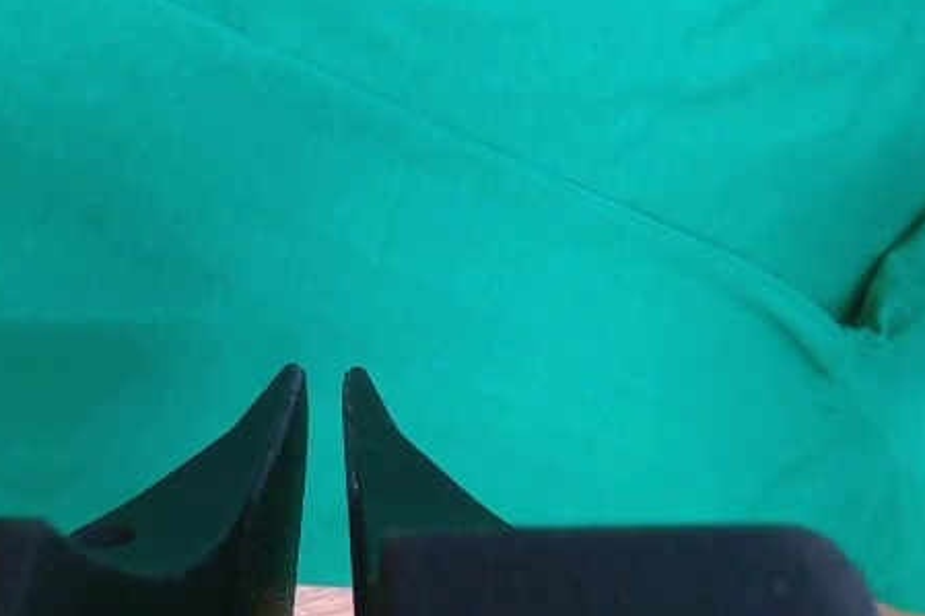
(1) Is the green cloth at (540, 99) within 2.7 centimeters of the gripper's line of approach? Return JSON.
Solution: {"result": false}
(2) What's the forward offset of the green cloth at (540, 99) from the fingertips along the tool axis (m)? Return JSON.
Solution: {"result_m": 0.098}
